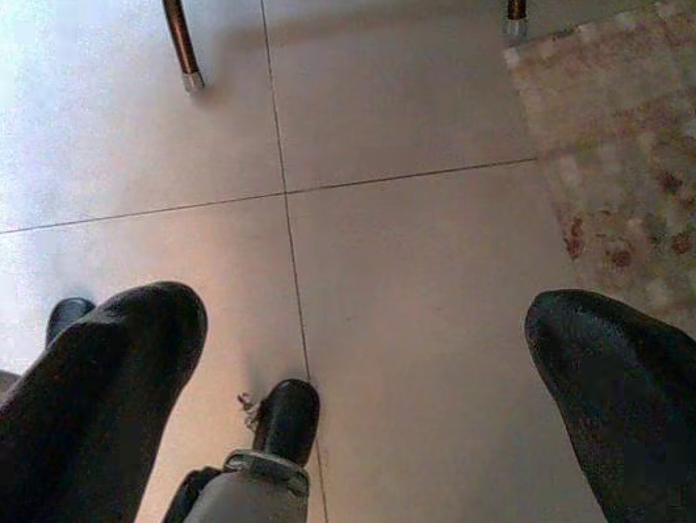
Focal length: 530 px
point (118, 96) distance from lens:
26.7 inches
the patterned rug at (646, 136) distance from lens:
26.9 inches
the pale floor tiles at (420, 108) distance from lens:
26.8 inches
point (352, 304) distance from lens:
26.1 inches
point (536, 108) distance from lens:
27.0 inches
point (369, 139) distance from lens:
26.6 inches
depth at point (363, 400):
25.9 inches
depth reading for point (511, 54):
27.1 inches
